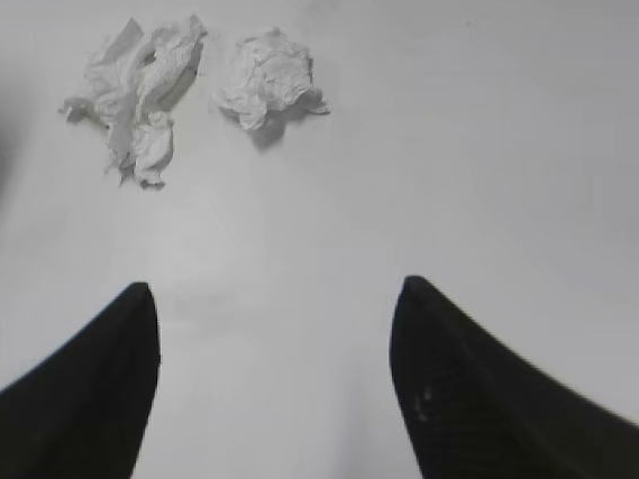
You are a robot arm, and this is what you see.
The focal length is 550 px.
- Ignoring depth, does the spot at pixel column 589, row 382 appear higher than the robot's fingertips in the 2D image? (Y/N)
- N
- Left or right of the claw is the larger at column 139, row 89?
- left
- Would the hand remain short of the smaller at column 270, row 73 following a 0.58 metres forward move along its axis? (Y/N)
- N
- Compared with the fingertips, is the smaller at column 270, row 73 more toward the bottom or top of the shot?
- top
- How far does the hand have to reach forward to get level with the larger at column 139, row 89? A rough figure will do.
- 24 centimetres
